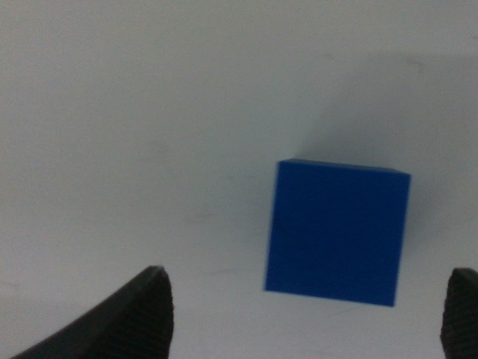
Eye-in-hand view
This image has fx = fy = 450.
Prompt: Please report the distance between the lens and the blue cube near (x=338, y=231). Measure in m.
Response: 0.161 meters

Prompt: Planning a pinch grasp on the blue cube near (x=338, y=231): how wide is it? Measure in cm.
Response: 4.7 centimeters

